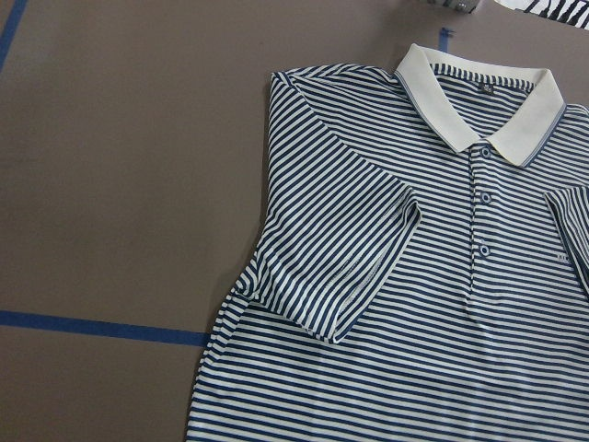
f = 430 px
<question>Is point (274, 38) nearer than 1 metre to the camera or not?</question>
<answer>yep</answer>
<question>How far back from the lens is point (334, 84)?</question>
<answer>0.413 metres</answer>
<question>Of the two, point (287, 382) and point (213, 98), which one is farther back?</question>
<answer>point (213, 98)</answer>
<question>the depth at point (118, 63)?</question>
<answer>0.379 metres</answer>
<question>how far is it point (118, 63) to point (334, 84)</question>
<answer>0.198 metres</answer>
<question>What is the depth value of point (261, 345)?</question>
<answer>0.327 metres</answer>
